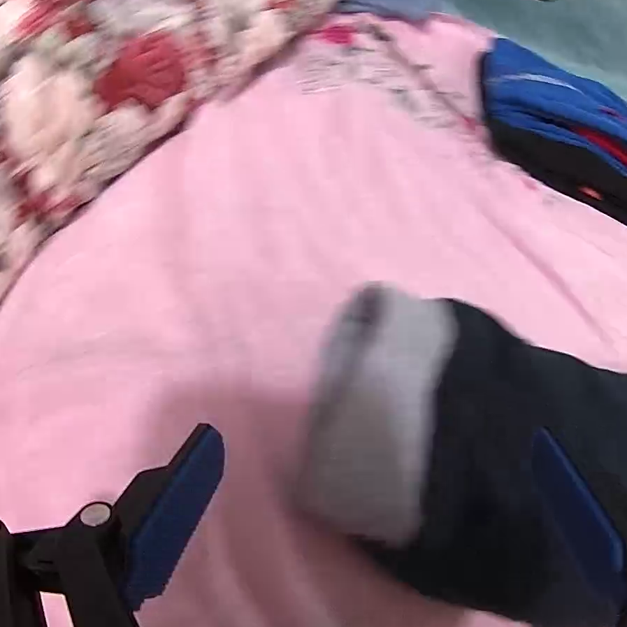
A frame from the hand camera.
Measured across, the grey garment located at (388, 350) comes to 4.7 centimeters.
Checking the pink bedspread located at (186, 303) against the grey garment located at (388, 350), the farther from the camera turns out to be the pink bedspread.
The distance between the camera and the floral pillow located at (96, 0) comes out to 16.7 centimeters.
